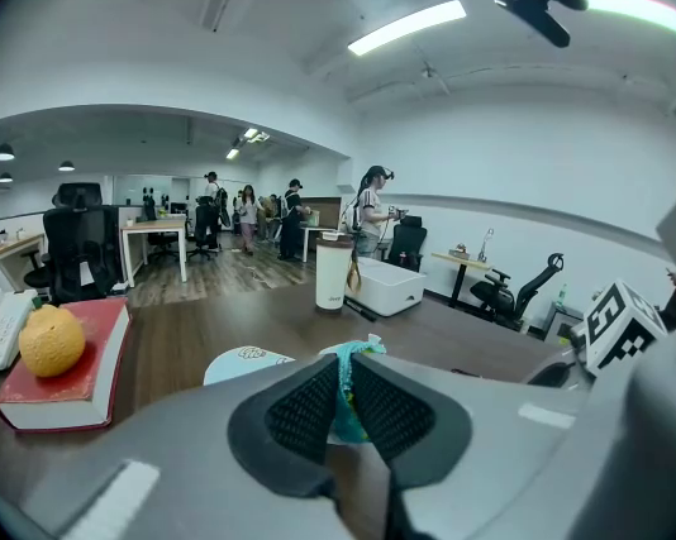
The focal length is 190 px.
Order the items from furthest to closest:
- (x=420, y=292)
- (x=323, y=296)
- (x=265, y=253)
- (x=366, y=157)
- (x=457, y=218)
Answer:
(x=265, y=253)
(x=366, y=157)
(x=457, y=218)
(x=420, y=292)
(x=323, y=296)

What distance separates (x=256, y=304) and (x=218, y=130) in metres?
5.699

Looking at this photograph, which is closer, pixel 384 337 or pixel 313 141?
pixel 384 337

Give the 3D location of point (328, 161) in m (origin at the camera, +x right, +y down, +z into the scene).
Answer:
(-0.219, -2.344, 3.750)

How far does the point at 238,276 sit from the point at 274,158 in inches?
175.98

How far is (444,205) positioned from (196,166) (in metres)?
6.274

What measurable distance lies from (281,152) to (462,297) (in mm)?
5903

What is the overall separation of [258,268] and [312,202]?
6.741 ft

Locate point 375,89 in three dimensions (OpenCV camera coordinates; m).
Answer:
(0.576, -2.927, 2.319)

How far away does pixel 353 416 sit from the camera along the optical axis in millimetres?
99

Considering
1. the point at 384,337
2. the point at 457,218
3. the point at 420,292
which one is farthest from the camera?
the point at 457,218

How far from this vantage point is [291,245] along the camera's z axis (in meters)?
3.845

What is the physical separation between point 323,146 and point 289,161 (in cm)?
253.7

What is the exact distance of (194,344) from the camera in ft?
0.908

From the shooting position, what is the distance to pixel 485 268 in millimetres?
1569

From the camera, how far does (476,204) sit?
2031 millimetres

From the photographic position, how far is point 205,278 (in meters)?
2.366

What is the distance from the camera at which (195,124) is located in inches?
129.65

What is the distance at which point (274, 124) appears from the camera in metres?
2.195

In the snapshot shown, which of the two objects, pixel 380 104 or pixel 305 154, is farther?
pixel 305 154

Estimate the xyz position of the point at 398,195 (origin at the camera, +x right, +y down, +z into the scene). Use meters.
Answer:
(0.963, -1.205, 2.848)

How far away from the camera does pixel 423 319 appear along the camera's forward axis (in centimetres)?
46.0

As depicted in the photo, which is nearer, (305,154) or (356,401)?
(356,401)
